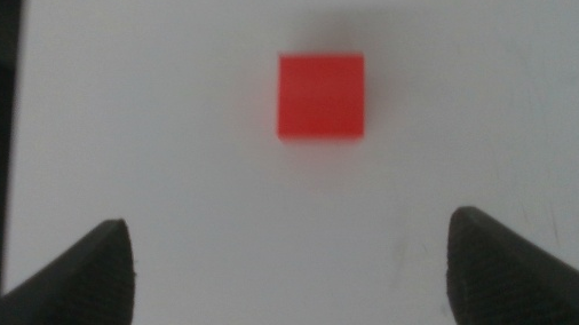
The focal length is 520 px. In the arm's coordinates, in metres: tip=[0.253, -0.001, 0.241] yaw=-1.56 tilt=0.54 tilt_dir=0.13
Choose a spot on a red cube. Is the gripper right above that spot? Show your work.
Red cube: at (322, 77)
Spot straight below the gripper: (317, 216)
Gap right in the image ≈ 0.008 m
Gap up in the image ≈ 0.079 m
Image right, in the arm's axes = (cos(yaw), sin(yaw)) = (cos(-1.56), sin(-1.56)) = (0.011, -1.000)
Image up, in the arm's axes = (-sin(yaw), cos(yaw)) = (1.000, 0.011)
Move = gap right × image right + gap up × image up = 0.008 × (0.011, -1.000) + 0.079 × (1.000, 0.011) = (0.079, -0.007) m
Target = tip + move = (0.253, -0.001) + (0.079, -0.007) = (0.332, -0.008) m
Length of the move = √(0.079² + (-0.007)²) = 0.079 m
Lined up (within 0.02 m)? 0.079 ≥ 0.02, so no
